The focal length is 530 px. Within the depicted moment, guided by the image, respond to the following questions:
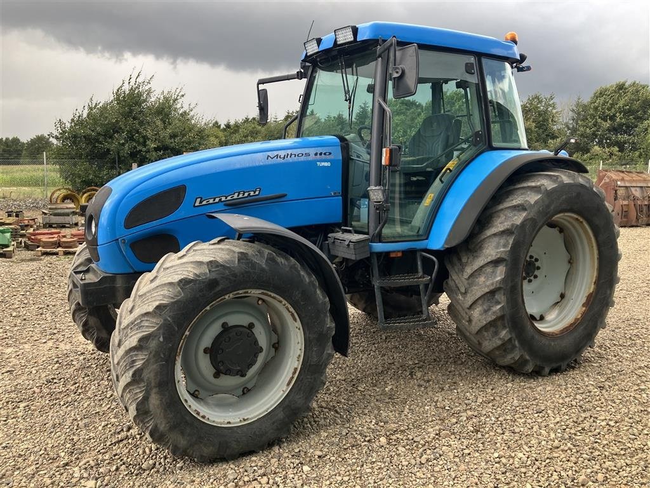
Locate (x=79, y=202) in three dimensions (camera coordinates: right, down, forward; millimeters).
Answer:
(-7270, -1232, 15797)

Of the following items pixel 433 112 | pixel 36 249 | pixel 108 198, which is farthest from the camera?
pixel 36 249

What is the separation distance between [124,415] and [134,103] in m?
17.7

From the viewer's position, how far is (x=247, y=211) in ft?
11.5

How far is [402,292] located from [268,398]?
154 centimetres

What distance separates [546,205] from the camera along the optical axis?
385 cm

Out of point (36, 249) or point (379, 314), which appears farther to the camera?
point (36, 249)

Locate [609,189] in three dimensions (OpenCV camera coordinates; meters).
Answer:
(7.20, -1.37, 13.48)

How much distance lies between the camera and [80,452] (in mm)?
2998

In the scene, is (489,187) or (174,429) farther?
(489,187)

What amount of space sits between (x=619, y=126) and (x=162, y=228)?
39312 millimetres

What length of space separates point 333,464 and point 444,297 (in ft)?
13.3

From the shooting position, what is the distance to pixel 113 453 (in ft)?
9.76

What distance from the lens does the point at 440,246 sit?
12.2 ft

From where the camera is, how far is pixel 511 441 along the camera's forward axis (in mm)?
3086

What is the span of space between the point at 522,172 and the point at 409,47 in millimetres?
1545

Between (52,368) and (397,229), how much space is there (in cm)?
289

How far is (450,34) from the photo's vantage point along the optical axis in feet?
13.0

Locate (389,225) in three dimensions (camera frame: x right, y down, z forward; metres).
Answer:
(0.46, -0.13, 3.77)

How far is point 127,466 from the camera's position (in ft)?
9.39

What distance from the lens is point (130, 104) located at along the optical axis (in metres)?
19.0

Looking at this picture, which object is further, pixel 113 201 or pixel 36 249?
pixel 36 249

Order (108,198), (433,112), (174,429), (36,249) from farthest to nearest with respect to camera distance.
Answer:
(36,249)
(433,112)
(108,198)
(174,429)
